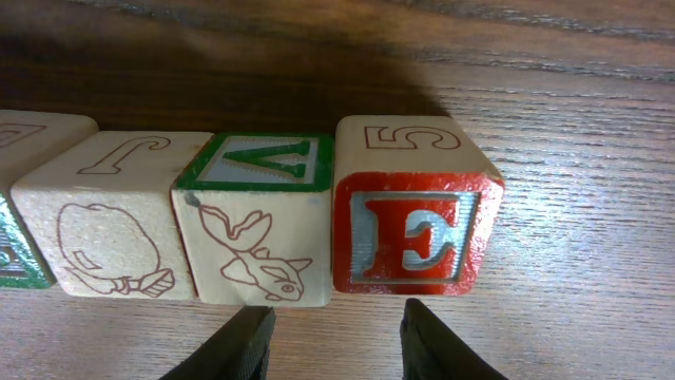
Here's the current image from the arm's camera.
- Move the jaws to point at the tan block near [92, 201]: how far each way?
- Left 45 millimetres / up 43 millimetres
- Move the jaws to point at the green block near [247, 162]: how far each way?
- Left 18 millimetres / up 46 millimetres
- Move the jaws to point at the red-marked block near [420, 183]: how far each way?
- Right 15 millimetres / up 47 millimetres
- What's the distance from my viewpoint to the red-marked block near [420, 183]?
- 60 millimetres
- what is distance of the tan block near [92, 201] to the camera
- 63 millimetres
